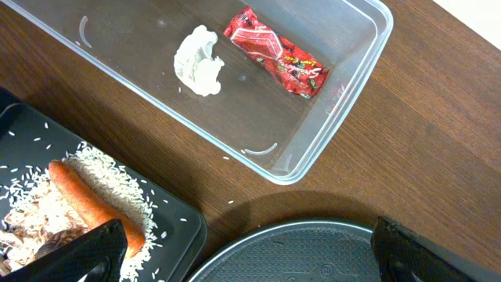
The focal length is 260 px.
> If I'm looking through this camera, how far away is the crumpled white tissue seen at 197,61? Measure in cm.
Looks like 27.9 cm.
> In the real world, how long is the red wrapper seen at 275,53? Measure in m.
My estimate is 0.136 m.
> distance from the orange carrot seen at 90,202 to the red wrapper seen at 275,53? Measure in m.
About 0.256 m, straight-line.
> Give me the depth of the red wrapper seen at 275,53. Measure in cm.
30.4 cm from the camera.
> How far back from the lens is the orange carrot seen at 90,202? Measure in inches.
9.8 in or so.
